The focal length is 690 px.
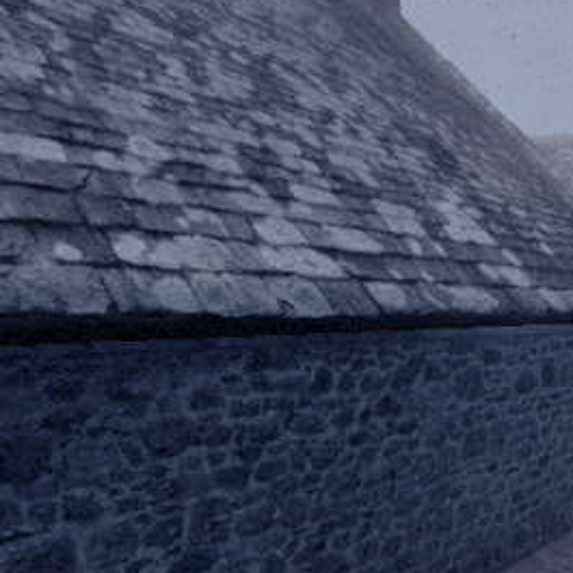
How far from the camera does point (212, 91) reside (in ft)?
21.1

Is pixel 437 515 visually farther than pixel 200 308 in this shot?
Yes

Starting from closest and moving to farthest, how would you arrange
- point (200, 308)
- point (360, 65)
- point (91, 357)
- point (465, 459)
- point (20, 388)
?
point (20, 388) → point (91, 357) → point (200, 308) → point (465, 459) → point (360, 65)

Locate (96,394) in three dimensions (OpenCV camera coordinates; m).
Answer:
(-1.01, 0.59, 3.77)

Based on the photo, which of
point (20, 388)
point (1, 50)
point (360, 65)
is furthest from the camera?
point (360, 65)

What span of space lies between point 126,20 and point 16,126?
255cm

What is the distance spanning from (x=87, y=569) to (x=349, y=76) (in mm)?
7315

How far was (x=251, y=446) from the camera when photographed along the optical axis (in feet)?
15.0

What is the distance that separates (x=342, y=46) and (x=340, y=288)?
627cm

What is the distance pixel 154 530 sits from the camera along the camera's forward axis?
13.3 ft

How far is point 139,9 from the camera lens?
22.5 ft

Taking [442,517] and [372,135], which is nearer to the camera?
[442,517]

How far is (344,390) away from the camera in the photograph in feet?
17.1

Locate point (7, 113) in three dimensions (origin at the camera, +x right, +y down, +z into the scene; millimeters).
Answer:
(-1685, -1039, 4430)

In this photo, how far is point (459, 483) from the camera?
6510 mm

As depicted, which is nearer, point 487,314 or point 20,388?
point 20,388

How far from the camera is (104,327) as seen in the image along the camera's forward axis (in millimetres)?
3598

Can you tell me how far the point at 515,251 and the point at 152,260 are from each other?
529cm

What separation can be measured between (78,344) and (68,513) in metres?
0.90

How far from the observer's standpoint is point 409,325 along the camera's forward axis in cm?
550

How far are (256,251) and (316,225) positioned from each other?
0.97 meters

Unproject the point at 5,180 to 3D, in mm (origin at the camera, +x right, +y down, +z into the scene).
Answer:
(-1527, -567, 3954)

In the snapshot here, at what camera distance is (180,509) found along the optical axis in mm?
4195
